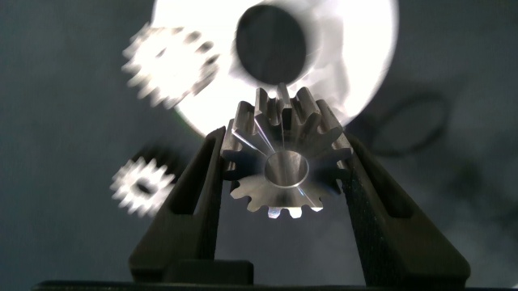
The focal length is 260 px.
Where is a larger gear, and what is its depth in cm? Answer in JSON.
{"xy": [286, 149], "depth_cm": 9.7}
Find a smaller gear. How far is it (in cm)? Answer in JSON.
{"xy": [142, 185], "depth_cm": 18.5}
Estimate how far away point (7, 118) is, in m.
0.195
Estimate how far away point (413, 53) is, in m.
0.163
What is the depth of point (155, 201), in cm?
18.6
